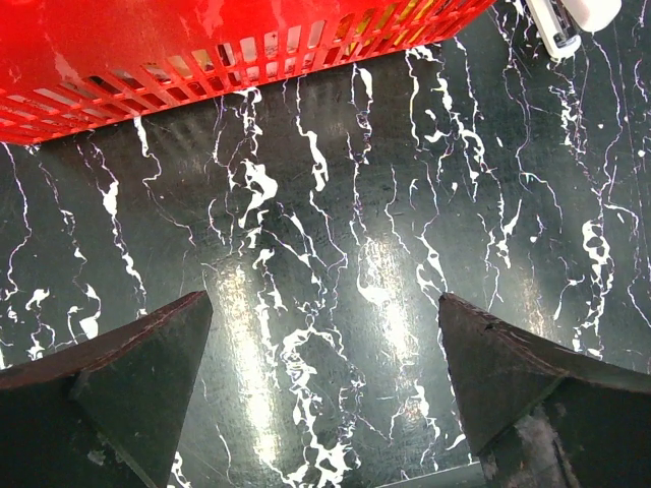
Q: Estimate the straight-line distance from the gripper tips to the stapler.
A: Approx. 36.6 cm
